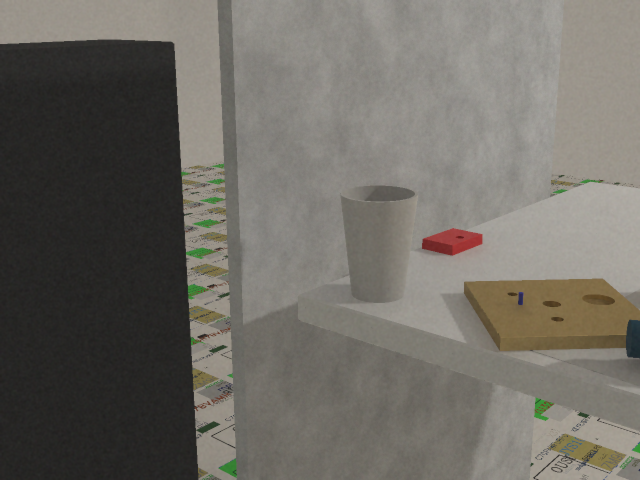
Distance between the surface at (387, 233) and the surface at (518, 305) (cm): 13.8 cm
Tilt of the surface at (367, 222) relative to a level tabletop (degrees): 84°
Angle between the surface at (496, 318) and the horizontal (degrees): 1°
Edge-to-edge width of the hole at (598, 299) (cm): 3.0 cm
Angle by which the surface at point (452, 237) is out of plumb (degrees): 89°
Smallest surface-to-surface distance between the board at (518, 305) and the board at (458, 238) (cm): 12.8 cm
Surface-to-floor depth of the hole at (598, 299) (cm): 0.4 cm
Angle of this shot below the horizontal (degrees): 16°
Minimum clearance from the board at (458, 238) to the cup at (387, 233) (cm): 13.0 cm
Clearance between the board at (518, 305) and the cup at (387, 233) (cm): 5.8 cm
